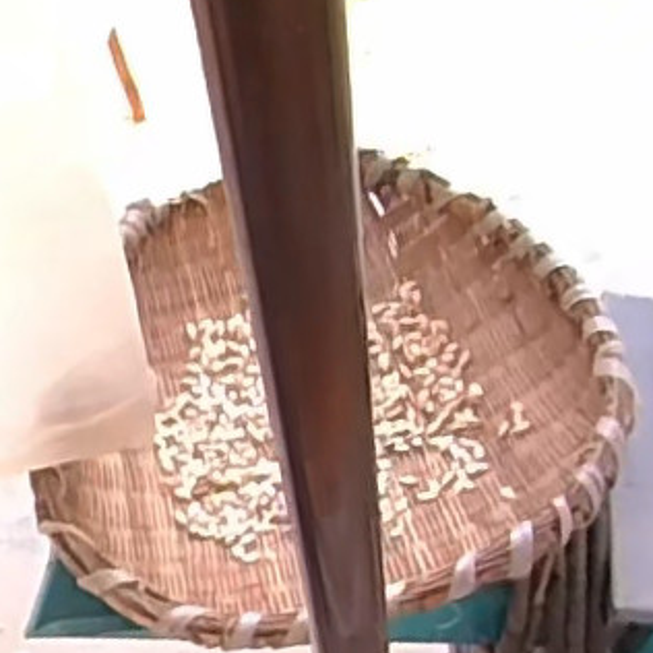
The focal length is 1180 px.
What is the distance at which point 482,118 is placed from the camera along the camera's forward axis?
202.7 centimetres

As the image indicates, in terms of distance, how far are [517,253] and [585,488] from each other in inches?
8.46

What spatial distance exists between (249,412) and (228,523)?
9.8cm

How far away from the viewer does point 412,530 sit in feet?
2.632

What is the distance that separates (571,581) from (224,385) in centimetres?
30.8

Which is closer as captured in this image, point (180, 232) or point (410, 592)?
point (410, 592)

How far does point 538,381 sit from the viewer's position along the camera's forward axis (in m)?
0.840

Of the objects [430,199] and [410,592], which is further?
[430,199]

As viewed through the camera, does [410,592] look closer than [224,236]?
Yes

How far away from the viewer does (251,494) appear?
850 millimetres

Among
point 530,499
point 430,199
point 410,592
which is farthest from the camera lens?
point 430,199

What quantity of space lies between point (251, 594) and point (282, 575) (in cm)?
2.5

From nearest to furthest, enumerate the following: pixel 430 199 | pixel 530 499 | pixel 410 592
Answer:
pixel 410 592 < pixel 530 499 < pixel 430 199

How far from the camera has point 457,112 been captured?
2.030 m

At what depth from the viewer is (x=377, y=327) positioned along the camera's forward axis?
36.71 inches

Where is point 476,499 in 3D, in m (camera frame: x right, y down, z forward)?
(0.103, 0.119, 0.805)

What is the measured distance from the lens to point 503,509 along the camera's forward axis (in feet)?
2.569

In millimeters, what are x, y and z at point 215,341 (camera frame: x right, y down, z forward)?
(-88, 13, 943)

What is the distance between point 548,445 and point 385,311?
0.634ft

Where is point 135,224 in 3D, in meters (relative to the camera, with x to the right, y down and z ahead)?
(-0.153, -0.081, 0.950)

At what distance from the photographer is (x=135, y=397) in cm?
79.1

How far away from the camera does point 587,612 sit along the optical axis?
772mm

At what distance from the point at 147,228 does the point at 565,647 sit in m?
0.459
